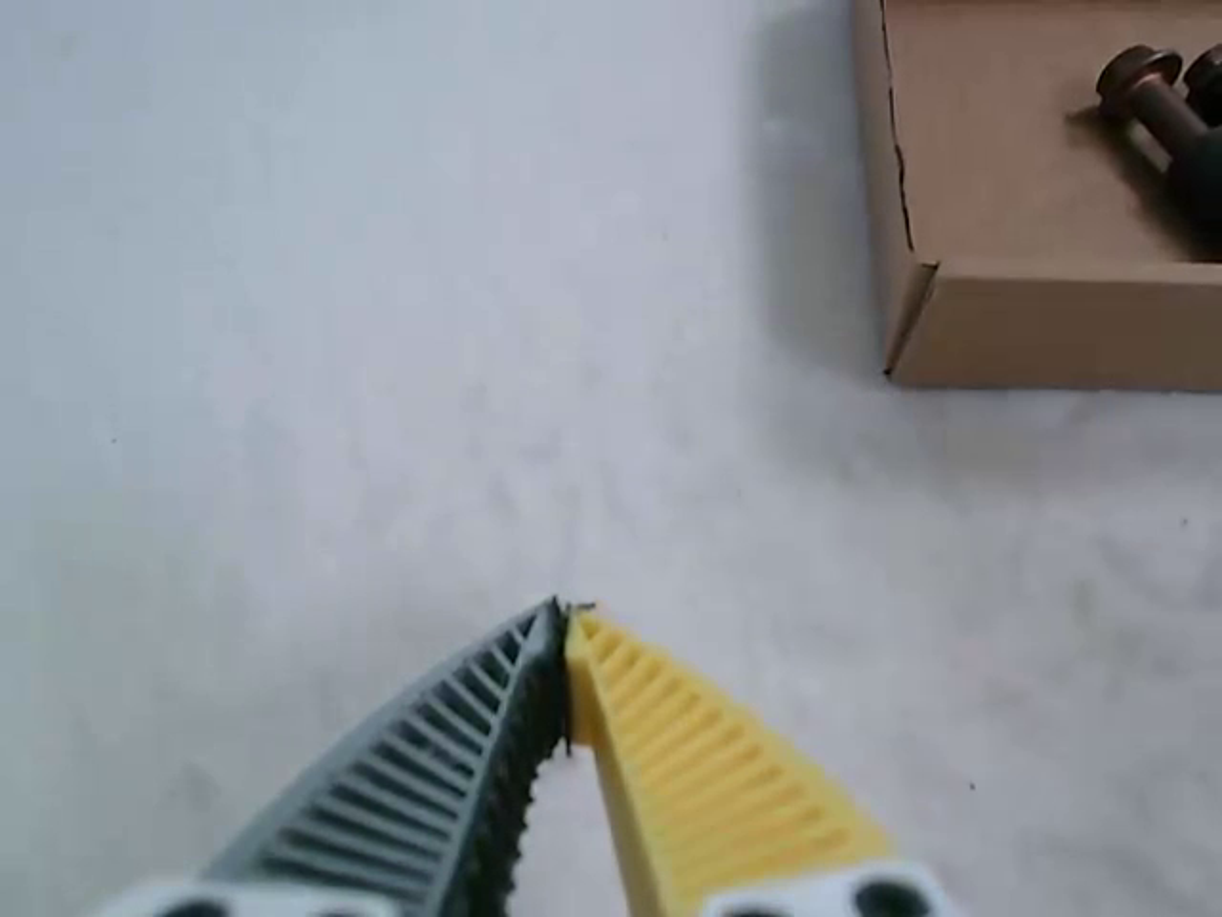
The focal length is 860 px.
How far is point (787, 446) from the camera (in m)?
0.198
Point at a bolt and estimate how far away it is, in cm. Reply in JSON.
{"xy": [1138, 77], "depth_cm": 22.1}
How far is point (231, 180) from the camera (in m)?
0.252
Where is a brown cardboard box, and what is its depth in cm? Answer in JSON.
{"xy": [1037, 262], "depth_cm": 16.5}
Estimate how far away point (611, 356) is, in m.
0.214
